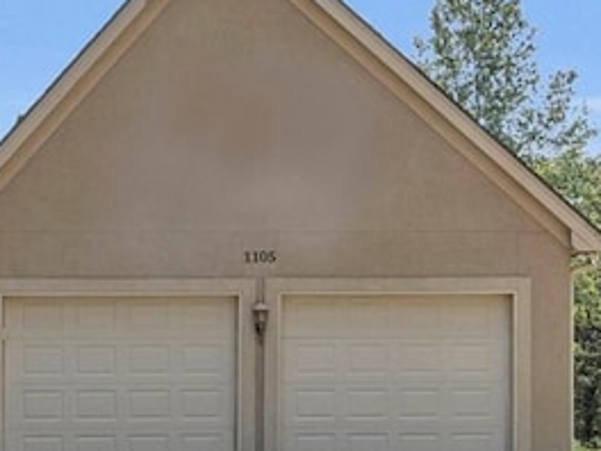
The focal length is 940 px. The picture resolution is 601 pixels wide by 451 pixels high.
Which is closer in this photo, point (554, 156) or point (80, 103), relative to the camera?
point (80, 103)

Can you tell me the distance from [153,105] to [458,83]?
22573 millimetres

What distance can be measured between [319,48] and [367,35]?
564mm

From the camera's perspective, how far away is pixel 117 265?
10.7m

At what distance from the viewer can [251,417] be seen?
1087 centimetres

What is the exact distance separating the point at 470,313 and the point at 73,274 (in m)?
4.68

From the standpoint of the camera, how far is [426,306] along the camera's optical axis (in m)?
11.4

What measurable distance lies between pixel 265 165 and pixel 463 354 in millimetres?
3231

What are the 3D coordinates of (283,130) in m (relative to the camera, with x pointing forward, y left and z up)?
(11.17, 0.22, 1.09)

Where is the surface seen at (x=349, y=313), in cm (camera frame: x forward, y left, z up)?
(1124, -56, -104)

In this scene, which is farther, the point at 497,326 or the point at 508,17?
the point at 508,17

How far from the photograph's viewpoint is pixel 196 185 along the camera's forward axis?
10.9m

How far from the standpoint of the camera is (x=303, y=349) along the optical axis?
36.4 ft

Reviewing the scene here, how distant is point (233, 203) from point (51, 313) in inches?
97.4

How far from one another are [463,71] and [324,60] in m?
21.8

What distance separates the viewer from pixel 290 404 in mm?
10992

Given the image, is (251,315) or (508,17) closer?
(251,315)

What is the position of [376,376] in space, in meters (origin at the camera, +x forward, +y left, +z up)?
(11.23, -0.89, -1.80)

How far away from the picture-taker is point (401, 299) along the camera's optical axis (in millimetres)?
11341

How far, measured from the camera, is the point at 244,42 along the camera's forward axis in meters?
11.2

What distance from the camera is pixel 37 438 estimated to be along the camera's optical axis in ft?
34.5
